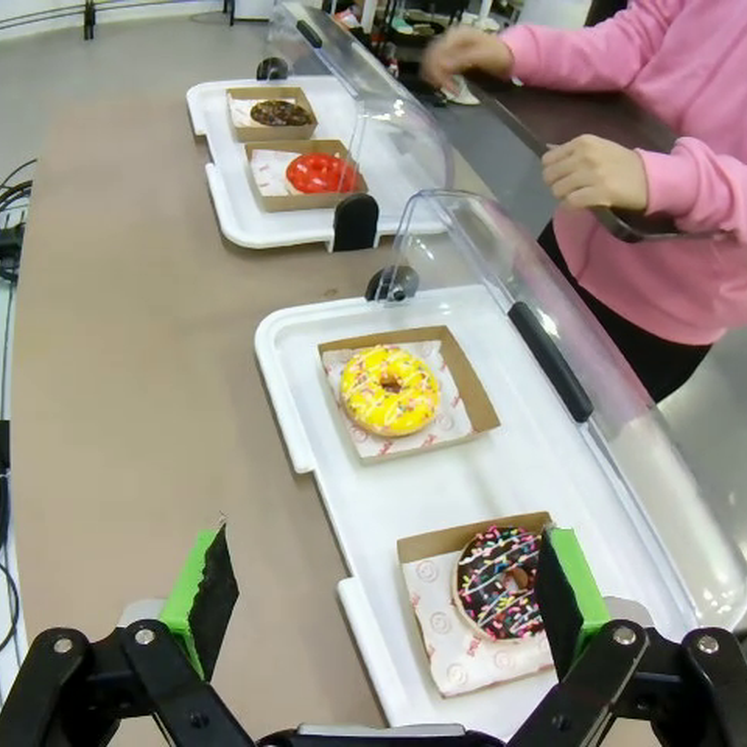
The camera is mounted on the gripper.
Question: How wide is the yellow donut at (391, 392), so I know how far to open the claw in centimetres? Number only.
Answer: 9.1

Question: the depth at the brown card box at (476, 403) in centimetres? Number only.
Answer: 53.3

